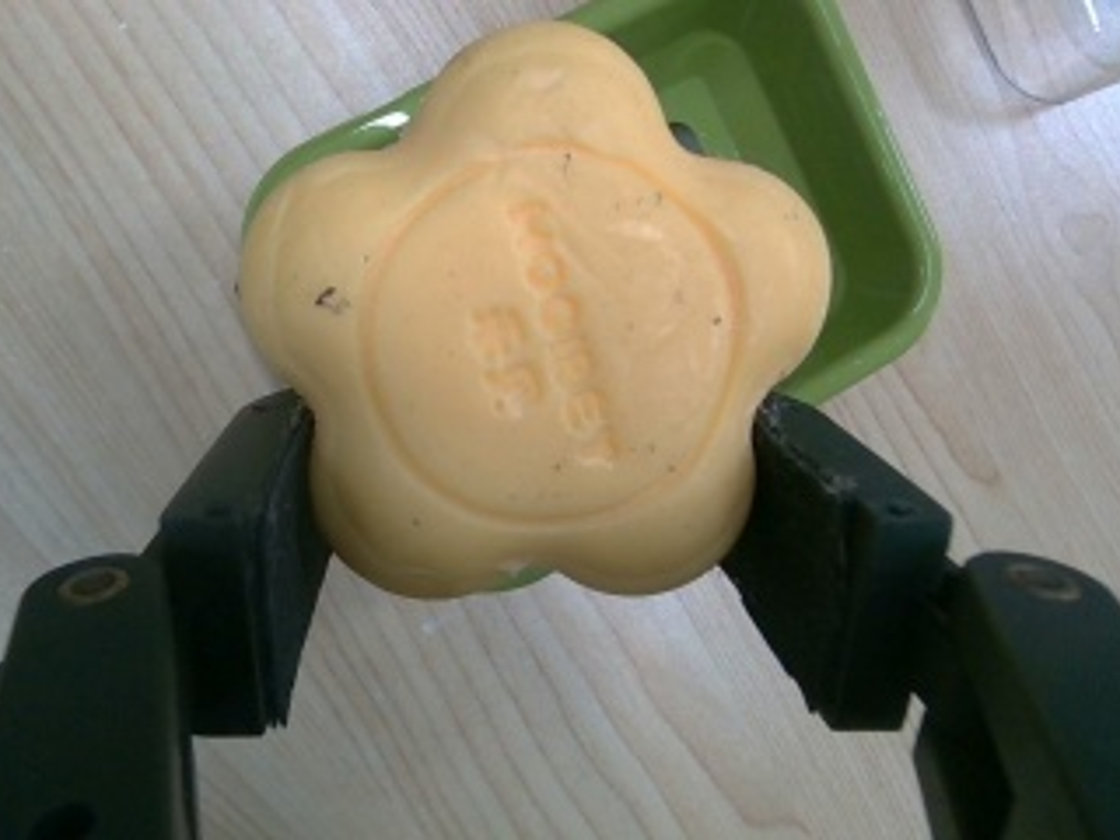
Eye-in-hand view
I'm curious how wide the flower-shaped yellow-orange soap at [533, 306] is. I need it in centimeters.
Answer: Approximately 5.2 centimeters.
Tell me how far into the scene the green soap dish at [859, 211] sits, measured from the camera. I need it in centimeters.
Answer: It's roughly 15.8 centimeters from the lens.
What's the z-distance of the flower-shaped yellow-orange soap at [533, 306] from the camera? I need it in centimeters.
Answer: Maybe 6.3 centimeters.
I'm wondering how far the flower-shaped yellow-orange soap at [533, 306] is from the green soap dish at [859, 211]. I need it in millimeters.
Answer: Straight line: 126 millimeters.
